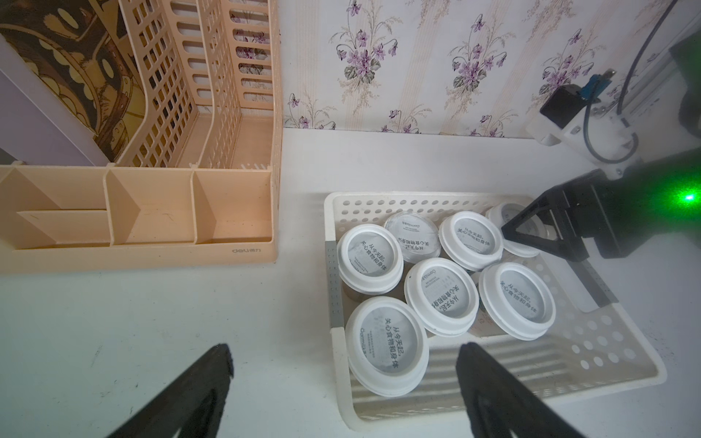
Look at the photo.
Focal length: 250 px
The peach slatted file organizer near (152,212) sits 0.314 m from the gripper's fingertips.
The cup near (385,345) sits 0.128 m from the gripper's fingertips.
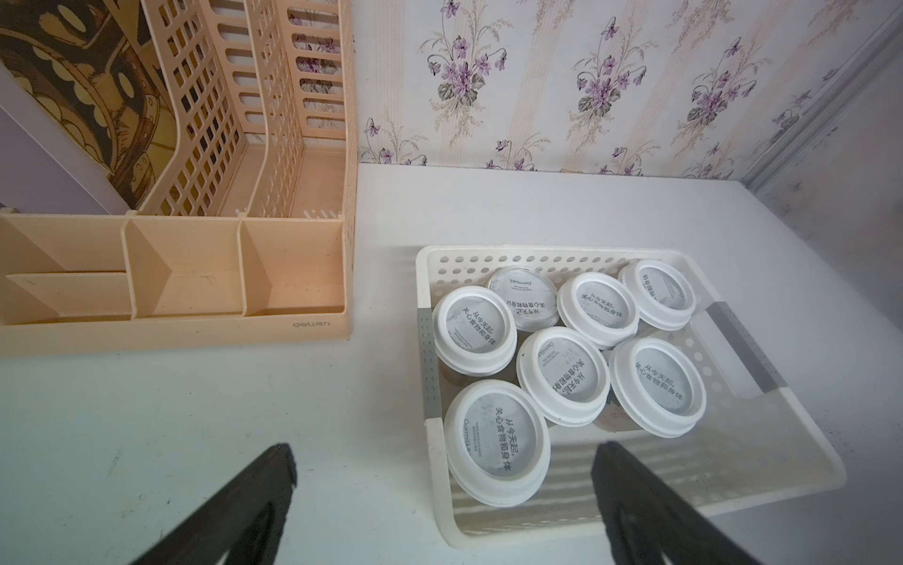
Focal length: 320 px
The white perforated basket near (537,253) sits 0.249 m from the gripper's fingertips.
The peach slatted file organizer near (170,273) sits 0.322 m from the gripper's fingertips.
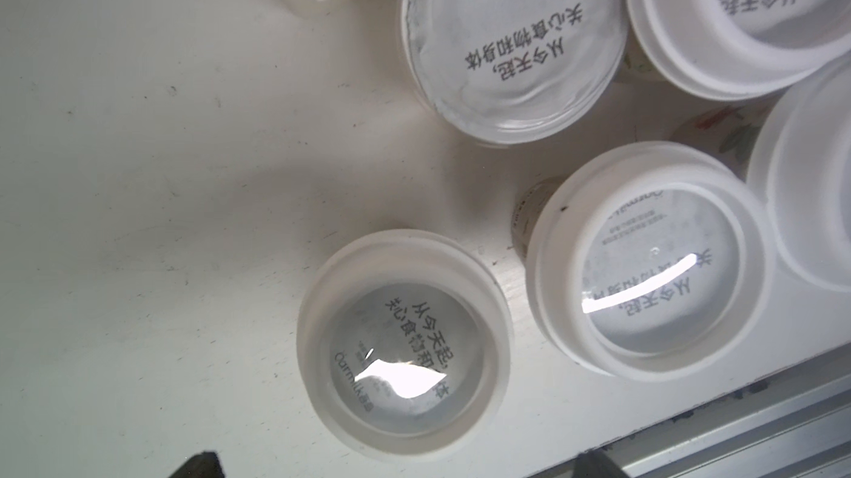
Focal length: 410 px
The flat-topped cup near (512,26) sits 0.124 m from the gripper's fingertips.
